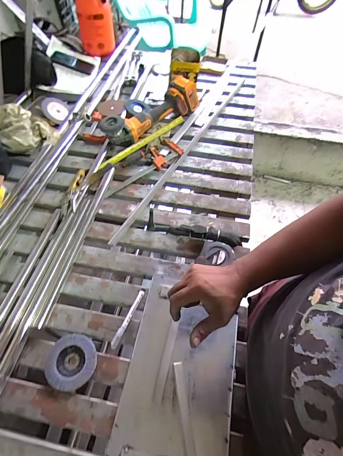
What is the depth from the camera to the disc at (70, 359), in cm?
51.2
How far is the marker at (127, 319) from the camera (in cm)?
56.2
